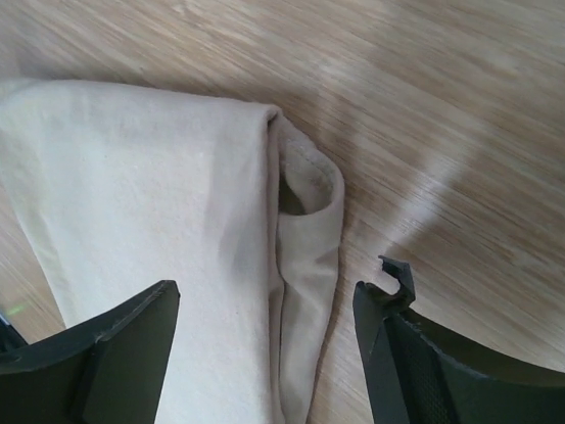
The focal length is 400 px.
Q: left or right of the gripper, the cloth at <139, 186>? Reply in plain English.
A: From the hand's current position, the cloth at <139, 186> is to the left.
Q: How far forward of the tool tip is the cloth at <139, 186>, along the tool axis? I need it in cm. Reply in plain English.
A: Along the tool axis, the cloth at <139, 186> sits beyond the tool tip by 5.9 centimeters.
